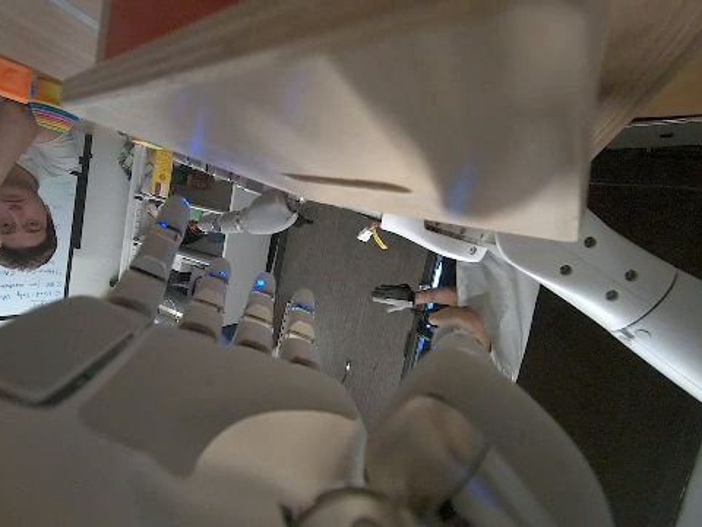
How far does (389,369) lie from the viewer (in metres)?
1.851

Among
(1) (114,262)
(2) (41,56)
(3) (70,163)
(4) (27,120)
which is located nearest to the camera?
(2) (41,56)

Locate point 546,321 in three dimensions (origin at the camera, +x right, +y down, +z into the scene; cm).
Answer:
(90.7, 25.5, 164.5)

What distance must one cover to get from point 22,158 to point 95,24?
3.476ft

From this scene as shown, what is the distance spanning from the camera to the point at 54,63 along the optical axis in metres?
0.406

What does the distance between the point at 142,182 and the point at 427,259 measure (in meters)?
1.864

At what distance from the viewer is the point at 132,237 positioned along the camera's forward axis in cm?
200.3

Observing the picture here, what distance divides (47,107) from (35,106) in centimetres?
1.8

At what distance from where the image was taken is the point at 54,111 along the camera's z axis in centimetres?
58.4

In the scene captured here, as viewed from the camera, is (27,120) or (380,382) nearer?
(27,120)

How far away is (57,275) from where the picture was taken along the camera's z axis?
5.298 feet

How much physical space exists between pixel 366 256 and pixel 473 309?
91.7 centimetres

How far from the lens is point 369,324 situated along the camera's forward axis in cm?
188.6

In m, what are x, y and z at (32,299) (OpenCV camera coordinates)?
(-1.687, 0.175, 1.528)

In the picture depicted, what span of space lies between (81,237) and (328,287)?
1585 mm

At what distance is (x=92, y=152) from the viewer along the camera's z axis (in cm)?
181.8

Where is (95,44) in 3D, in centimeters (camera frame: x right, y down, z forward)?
(-28.5, -22.6, 33.6)

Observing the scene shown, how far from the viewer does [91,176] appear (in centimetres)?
184.0

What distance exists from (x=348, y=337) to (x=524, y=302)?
43.98 inches

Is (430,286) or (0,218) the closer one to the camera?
(0,218)

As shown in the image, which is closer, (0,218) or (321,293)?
(0,218)

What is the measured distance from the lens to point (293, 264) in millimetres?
2038

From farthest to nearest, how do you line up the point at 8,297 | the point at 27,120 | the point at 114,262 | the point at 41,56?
the point at 114,262 > the point at 8,297 > the point at 27,120 > the point at 41,56
